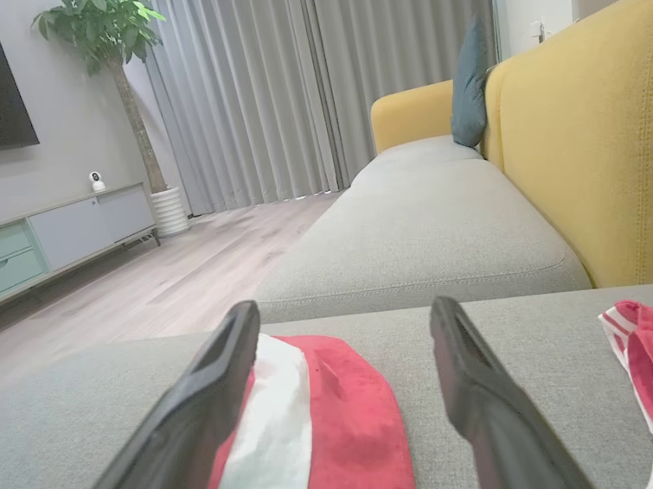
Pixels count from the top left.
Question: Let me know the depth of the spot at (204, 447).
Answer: The spot at (204, 447) has a depth from the camera of 72 millimetres.

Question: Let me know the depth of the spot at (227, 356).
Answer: The spot at (227, 356) has a depth from the camera of 87 millimetres.

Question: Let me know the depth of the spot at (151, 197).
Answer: The spot at (151, 197) has a depth from the camera of 3415 millimetres.

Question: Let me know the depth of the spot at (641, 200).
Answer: The spot at (641, 200) has a depth from the camera of 499 millimetres.

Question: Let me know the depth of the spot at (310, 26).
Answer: The spot at (310, 26) has a depth from the camera of 3608 millimetres.

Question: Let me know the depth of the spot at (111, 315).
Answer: The spot at (111, 315) has a depth from the camera of 1919 millimetres.

